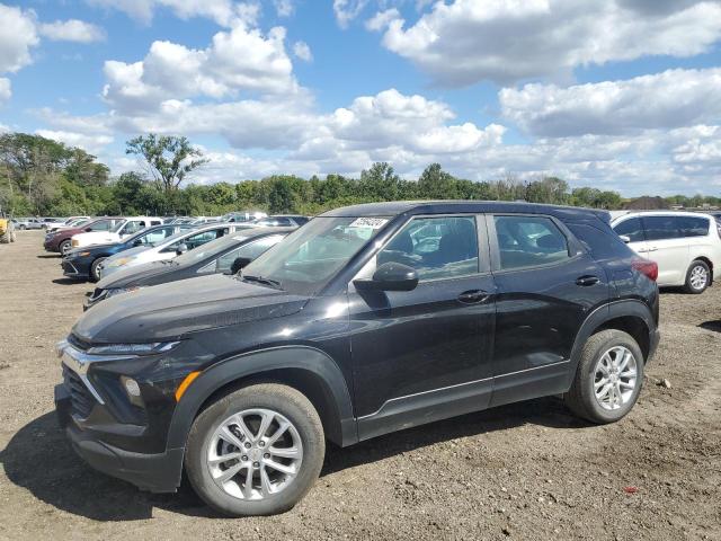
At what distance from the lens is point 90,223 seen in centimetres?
2330

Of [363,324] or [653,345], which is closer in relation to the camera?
[363,324]

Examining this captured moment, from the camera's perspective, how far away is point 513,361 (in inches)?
156

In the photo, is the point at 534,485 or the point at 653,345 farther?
the point at 653,345

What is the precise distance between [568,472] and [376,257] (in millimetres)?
1950

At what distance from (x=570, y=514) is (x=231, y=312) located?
7.56ft

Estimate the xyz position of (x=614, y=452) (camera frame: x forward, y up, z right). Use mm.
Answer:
(4031, -1332, 1860)

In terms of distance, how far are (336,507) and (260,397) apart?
0.85m

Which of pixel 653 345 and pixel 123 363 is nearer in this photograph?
pixel 123 363

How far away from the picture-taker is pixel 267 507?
3197 millimetres

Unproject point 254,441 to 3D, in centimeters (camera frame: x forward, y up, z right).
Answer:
(316, -98, -61)

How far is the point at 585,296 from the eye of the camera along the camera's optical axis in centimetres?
427

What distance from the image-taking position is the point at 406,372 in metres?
3.54

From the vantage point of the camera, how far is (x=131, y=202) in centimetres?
7606

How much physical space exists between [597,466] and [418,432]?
1.32 metres

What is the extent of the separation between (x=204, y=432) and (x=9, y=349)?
17.8ft

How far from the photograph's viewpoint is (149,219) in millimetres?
21641

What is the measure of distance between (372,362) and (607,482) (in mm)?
1750

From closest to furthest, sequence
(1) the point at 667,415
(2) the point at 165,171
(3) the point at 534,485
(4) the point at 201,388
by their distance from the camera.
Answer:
(4) the point at 201,388 < (3) the point at 534,485 < (1) the point at 667,415 < (2) the point at 165,171

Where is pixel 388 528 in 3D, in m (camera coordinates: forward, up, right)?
(3.11, -1.45, 0.16)

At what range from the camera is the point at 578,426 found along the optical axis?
452 cm

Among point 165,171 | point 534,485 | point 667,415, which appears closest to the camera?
point 534,485

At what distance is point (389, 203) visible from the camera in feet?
14.2
